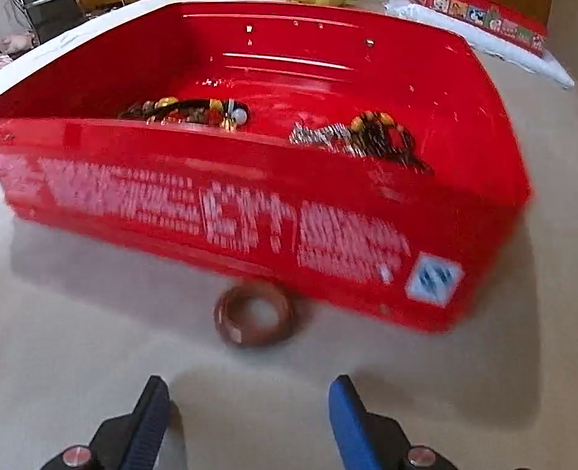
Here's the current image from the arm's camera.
**Question:** Which is closer: the spot at (380, 296), the spot at (329, 448)? Reply in plain English.
**Answer:** Closer: the spot at (329, 448)

**Question:** Which is closer: the spot at (451, 452), the spot at (417, 335)? Reply in plain English.
**Answer:** Closer: the spot at (451, 452)

**Question:** Which is closer: the spot at (442, 197), the spot at (18, 270)? Reply in plain English.
**Answer:** Closer: the spot at (442, 197)

**Question:** How far off is the spot at (18, 270) from the spot at (380, 296) in mm? Reply in plain English.
**Answer:** They're about 164 millimetres apart.

**Question:** Depth of the spot at (160, 385) from the viewer in mm? Reply in plain English.
**Answer:** Estimated at 103 millimetres.

